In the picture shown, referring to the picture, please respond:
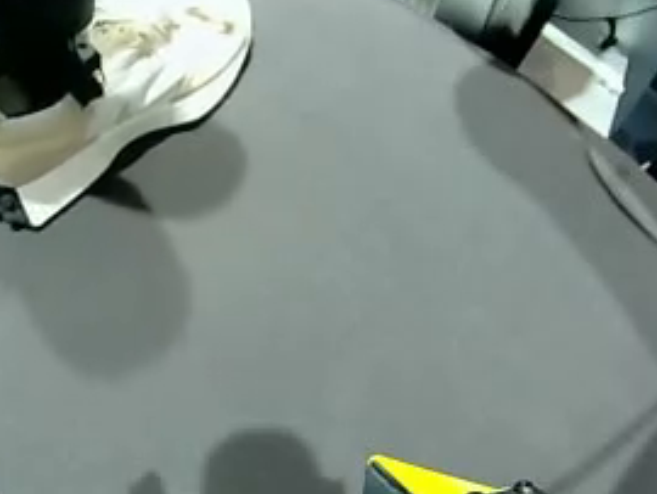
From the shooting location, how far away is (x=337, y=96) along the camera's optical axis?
0.450 m

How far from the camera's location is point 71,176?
0.340 m

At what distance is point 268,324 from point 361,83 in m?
0.249

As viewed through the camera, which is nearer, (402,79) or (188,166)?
(188,166)

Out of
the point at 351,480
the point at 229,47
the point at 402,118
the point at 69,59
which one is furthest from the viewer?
the point at 402,118

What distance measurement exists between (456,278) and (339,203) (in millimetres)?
105

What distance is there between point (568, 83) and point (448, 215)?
2.267 ft

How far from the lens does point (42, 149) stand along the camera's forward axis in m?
0.301

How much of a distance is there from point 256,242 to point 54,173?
0.154 metres

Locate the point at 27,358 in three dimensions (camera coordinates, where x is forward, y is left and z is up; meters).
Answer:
(0.292, 0.195, -0.074)

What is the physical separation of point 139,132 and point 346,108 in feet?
0.587

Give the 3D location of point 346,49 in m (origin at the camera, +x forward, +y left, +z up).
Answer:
(0.485, -0.025, 0.193)

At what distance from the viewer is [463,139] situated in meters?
0.451

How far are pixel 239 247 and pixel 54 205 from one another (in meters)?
0.141

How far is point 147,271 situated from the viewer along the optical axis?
1.112ft

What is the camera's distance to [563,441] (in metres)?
0.335

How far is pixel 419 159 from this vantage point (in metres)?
0.430

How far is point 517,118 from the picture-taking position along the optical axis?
48.2 cm

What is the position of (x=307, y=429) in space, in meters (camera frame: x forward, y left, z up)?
(0.308, 0.010, -0.113)

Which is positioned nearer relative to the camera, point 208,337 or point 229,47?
point 208,337

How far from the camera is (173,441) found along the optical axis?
288mm

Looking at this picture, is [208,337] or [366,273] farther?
[366,273]

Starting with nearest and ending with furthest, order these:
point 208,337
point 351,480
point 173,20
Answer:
point 351,480, point 208,337, point 173,20
